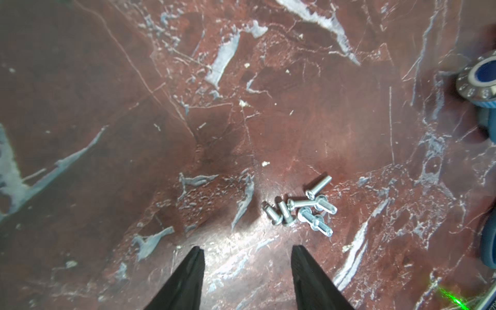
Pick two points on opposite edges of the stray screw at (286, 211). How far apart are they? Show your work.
True size ≈ 1.6 cm
Edge pixels: (284, 202), (290, 225)
Apparent size = √((290 − 284)² + (225 − 202)²) = 24 px
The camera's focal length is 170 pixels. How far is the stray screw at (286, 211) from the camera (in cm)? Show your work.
Depth = focal length × true size / apparent size = 170 × 1.6 / 24 = 11.3 cm
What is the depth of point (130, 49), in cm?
9.3
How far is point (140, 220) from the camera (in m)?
0.103
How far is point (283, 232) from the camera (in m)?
0.128
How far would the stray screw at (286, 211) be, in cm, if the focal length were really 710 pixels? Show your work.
Depth = focal length × true size / apparent size = 710 × 1.6 / 24 = 47.3 cm
